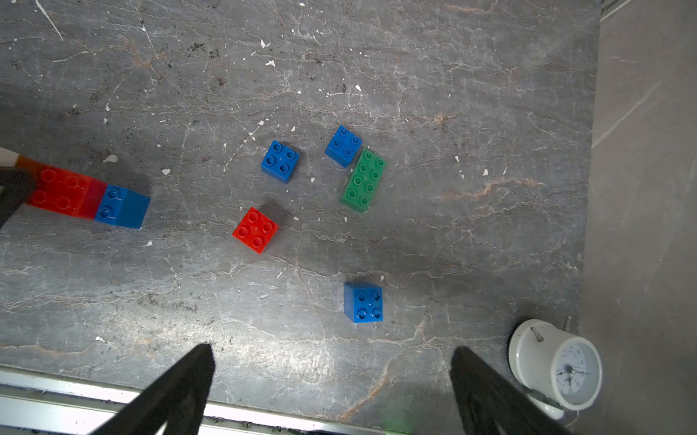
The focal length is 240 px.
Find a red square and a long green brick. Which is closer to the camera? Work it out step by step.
Red square: pixel (255, 230), depth ~ 23.6 cm
Long green brick: pixel (363, 179), depth ~ 28.5 cm
Depths: 23.6 < 28.5
Closer to the camera: red square
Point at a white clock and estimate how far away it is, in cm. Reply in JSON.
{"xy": [558, 369], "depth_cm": 27.5}
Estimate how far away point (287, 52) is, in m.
0.303
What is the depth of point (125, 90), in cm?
26.0
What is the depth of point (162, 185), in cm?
25.7
